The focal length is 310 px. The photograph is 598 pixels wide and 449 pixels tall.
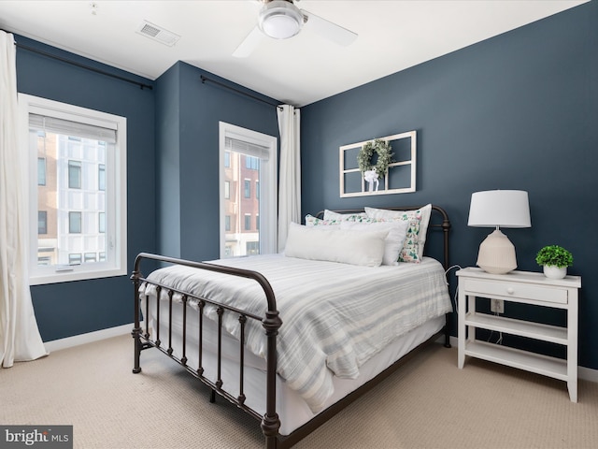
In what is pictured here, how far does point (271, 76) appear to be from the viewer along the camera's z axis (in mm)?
3266

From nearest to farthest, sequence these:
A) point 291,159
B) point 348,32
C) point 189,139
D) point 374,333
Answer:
point 374,333
point 348,32
point 189,139
point 291,159

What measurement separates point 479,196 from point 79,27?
333cm

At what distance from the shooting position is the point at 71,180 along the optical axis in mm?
2861

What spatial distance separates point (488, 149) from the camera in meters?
2.59

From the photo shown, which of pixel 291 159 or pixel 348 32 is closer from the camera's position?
pixel 348 32

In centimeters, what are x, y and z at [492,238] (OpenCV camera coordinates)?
(143, 11, 228)

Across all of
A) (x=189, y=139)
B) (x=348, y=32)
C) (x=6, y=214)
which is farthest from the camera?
(x=189, y=139)

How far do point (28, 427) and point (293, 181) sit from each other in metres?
3.16

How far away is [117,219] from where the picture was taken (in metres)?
3.09

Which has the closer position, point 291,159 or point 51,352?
point 51,352

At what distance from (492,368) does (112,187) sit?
12.1 feet

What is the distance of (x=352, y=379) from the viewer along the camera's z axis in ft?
4.94

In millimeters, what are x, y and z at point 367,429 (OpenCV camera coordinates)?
(362, 1081, 1628)

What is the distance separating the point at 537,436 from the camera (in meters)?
1.56

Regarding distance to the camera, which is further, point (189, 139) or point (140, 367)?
point (189, 139)

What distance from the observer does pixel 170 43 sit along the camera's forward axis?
2648 mm

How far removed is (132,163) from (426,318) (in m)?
3.08

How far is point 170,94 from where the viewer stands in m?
3.07

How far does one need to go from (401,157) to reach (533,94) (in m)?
1.13

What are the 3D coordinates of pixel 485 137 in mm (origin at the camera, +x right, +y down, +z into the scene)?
(1575, -730, 2609)

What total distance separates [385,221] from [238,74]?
7.00 feet

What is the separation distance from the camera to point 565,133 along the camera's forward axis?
225cm
